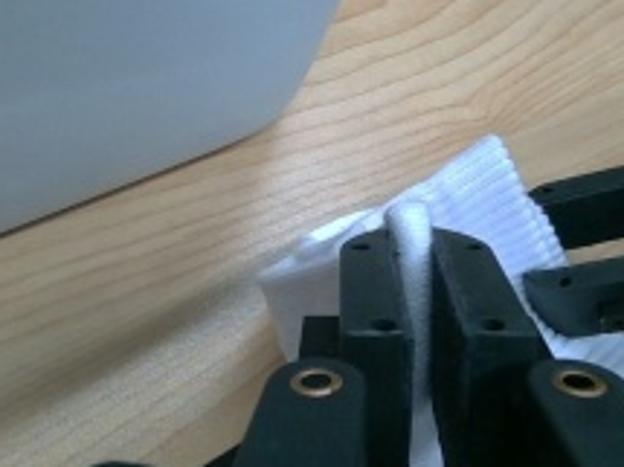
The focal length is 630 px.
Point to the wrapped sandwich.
no wrapped sandwich visible
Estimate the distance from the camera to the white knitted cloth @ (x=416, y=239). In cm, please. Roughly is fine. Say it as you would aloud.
twelve centimetres
